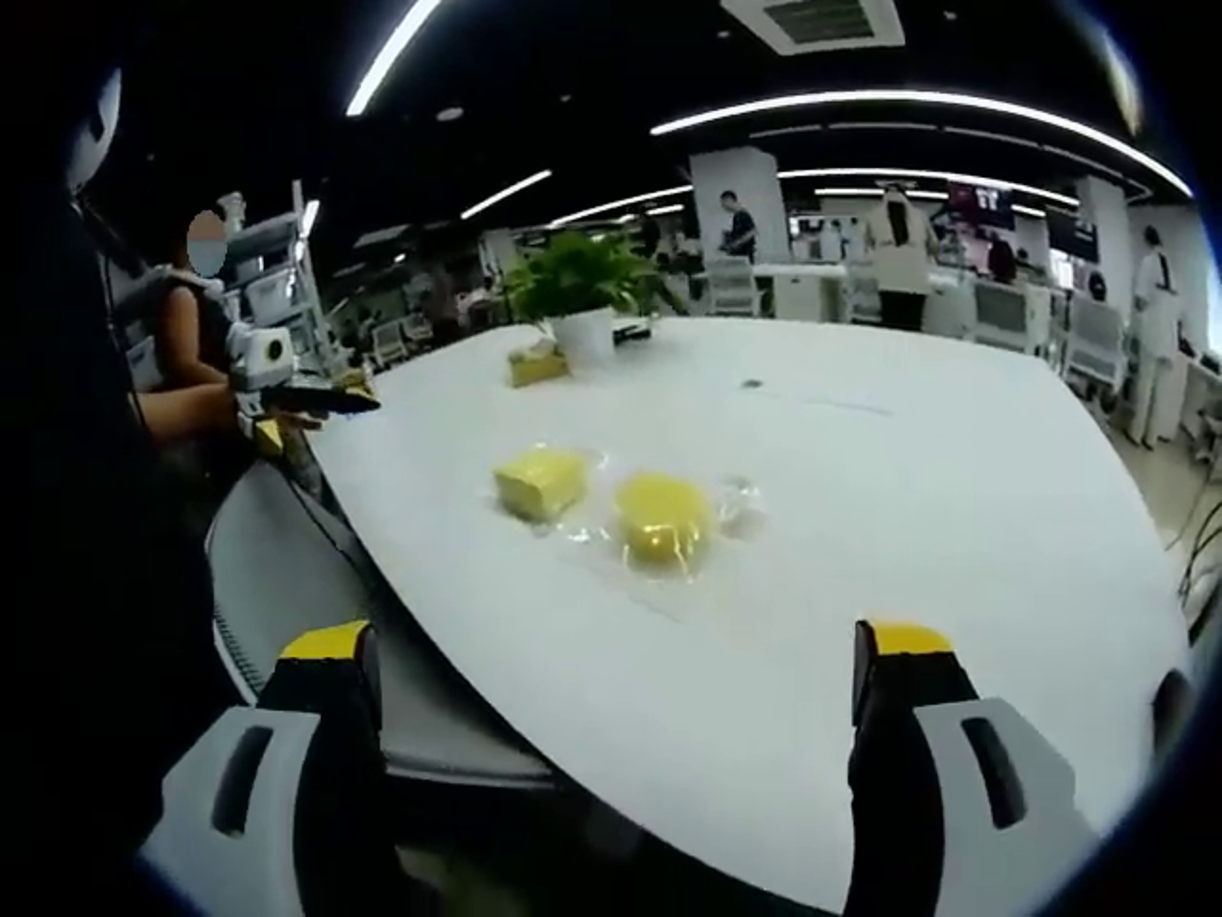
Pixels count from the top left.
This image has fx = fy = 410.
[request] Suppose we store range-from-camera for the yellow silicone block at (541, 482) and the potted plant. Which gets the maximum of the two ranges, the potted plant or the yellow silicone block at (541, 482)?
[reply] the potted plant
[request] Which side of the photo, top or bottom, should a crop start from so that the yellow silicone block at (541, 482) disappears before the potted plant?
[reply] bottom
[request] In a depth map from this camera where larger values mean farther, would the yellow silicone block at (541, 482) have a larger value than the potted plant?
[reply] no
